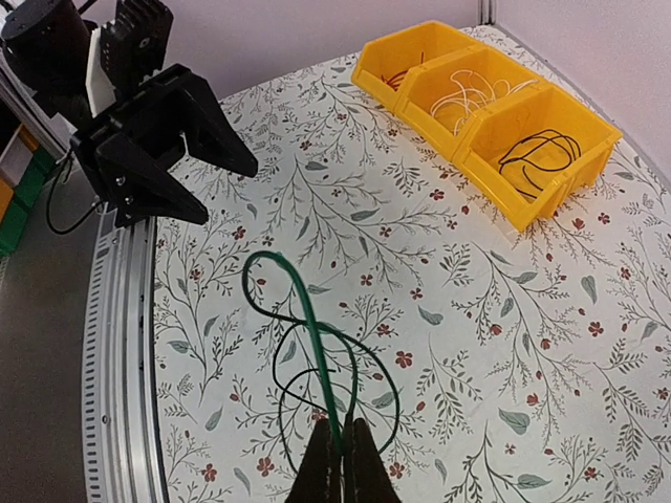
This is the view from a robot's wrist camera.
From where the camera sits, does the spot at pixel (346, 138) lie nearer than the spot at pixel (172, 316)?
nope

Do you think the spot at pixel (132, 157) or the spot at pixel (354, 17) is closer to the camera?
the spot at pixel (132, 157)

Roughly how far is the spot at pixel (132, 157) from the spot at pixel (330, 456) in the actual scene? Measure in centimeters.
19.1cm

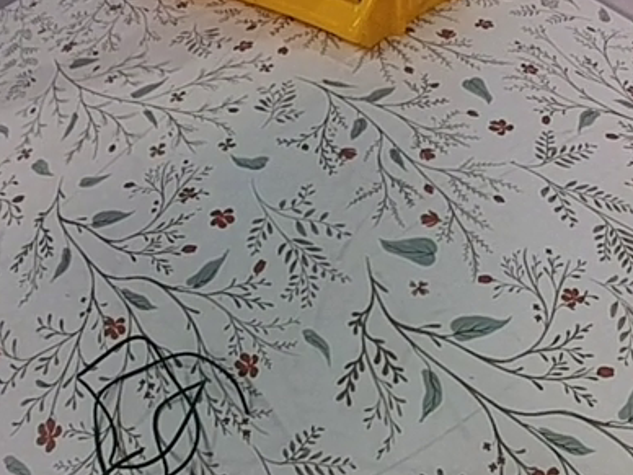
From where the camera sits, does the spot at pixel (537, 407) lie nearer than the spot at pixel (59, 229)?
yep

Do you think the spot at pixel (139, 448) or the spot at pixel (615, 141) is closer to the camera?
the spot at pixel (139, 448)

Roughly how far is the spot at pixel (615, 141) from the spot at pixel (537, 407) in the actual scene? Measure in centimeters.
21.4cm

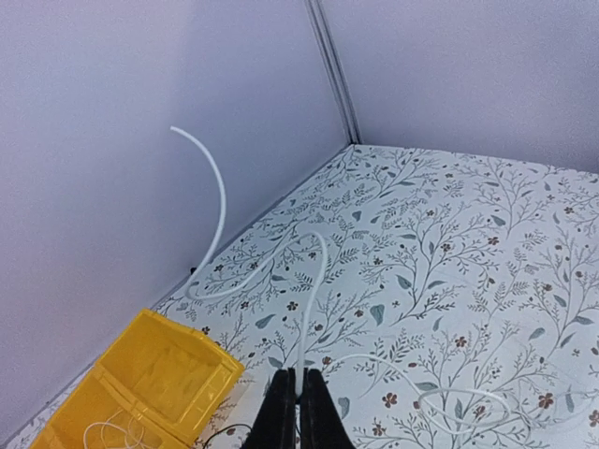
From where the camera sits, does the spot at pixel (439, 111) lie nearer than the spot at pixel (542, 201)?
nope

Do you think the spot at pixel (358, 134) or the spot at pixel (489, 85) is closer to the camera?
the spot at pixel (489, 85)

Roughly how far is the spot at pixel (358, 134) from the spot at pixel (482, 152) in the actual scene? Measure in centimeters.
35.9cm

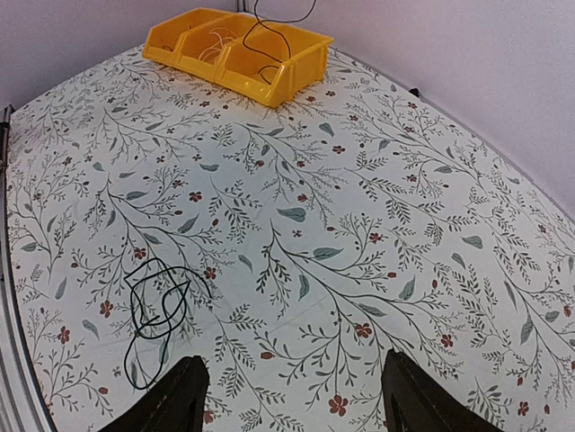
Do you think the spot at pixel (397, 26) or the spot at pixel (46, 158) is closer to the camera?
the spot at pixel (46, 158)

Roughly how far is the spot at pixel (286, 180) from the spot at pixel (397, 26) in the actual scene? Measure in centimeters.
39.2cm

